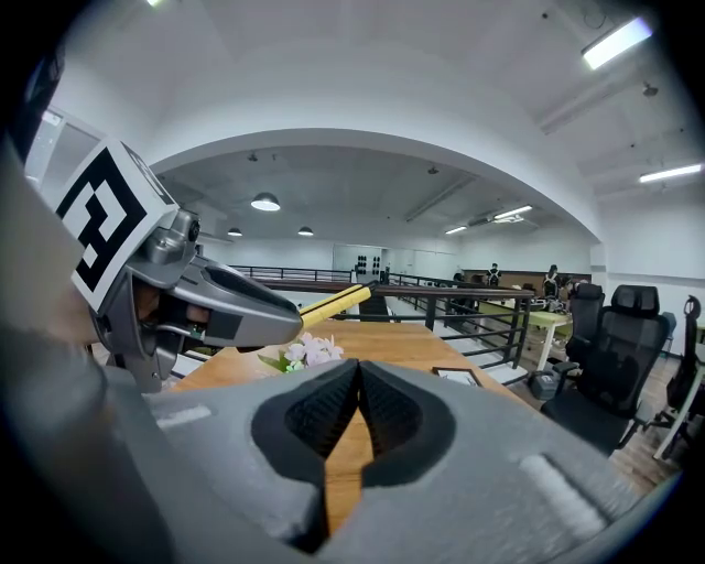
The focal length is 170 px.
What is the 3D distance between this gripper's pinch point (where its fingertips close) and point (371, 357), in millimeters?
585

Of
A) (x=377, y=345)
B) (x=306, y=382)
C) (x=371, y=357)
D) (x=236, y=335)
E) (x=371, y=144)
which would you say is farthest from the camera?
(x=371, y=144)

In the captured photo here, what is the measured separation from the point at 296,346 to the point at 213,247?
7309mm

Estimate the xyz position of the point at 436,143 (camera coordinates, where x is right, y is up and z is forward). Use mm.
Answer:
(669, 1110, 1067)

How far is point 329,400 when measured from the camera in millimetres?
72

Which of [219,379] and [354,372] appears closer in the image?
[354,372]

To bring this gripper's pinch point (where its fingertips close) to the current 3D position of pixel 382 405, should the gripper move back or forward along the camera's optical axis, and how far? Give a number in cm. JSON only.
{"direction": "back", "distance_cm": 3.4}

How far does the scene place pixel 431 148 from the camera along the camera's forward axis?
1103mm

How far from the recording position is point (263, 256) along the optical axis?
5461mm

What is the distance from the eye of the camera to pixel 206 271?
111mm

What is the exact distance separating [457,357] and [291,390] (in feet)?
2.572

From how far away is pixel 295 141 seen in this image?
1.116 metres

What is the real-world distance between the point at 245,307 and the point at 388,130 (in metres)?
1.532

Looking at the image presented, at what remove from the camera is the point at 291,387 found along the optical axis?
2.50 inches

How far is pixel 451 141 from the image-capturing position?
3.537 ft

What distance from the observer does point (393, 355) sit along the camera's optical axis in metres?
0.648

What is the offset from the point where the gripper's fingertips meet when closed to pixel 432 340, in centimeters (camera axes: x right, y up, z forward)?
(41.2, -27.0, 69.6)

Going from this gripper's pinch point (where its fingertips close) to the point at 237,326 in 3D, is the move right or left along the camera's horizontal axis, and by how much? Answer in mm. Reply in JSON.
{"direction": "left", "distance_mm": 67}

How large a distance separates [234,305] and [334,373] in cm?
7.2

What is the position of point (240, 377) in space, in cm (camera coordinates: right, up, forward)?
(-34.8, -29.9, 40.8)

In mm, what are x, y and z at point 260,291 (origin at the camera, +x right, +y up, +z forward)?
(-94, -12, 153)

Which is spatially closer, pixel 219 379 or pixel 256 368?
pixel 219 379

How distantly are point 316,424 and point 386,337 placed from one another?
2.706ft

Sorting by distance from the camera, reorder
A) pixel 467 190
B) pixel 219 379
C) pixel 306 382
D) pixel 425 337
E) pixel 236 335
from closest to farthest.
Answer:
pixel 306 382, pixel 236 335, pixel 219 379, pixel 425 337, pixel 467 190

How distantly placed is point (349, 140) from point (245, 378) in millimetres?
1611

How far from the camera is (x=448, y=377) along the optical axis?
0.475m
